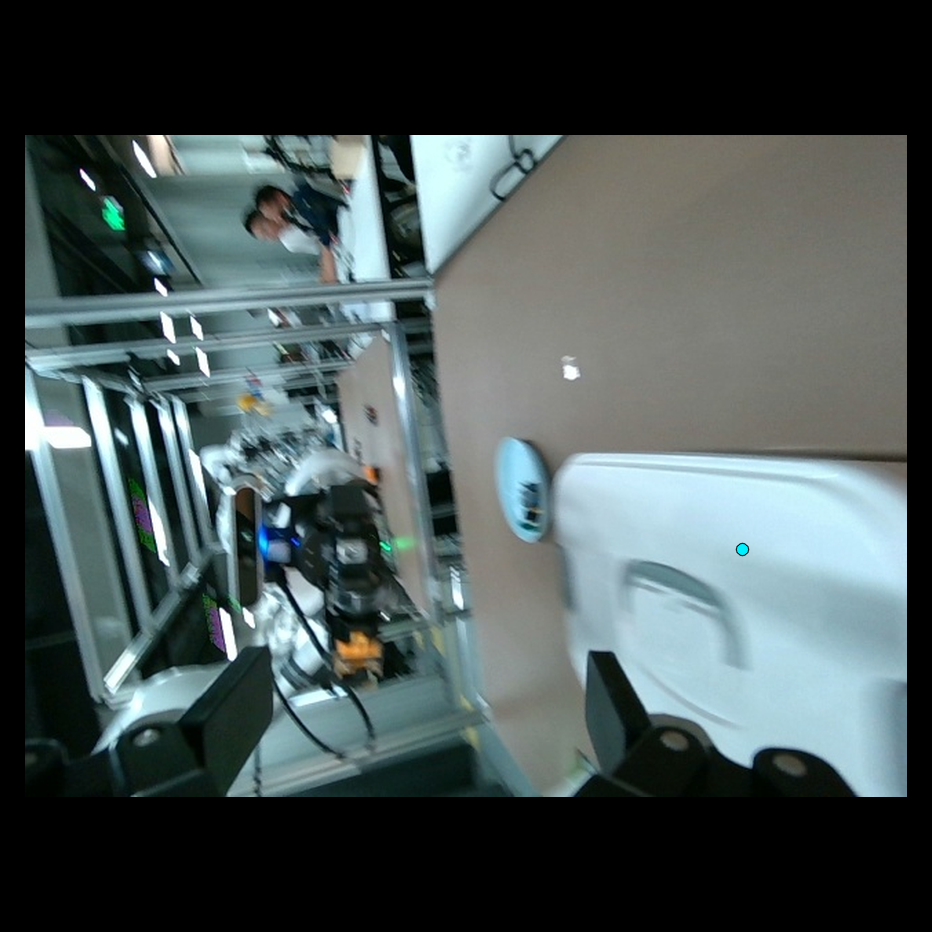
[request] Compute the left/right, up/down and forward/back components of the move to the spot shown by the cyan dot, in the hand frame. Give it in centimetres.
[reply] right 16 cm, then up 0 cm, then forward 12 cm
